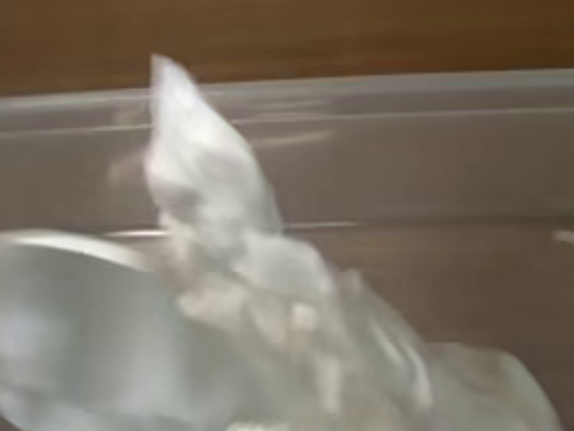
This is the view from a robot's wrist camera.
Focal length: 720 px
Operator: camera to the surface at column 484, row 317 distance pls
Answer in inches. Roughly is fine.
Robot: 11
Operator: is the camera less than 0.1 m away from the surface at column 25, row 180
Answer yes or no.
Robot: No
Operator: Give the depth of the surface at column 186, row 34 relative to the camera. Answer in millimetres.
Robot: 372
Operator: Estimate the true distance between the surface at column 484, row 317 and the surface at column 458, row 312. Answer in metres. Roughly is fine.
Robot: 0.01
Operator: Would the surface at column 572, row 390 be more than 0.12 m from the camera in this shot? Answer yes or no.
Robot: Yes
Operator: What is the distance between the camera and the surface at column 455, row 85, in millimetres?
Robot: 225
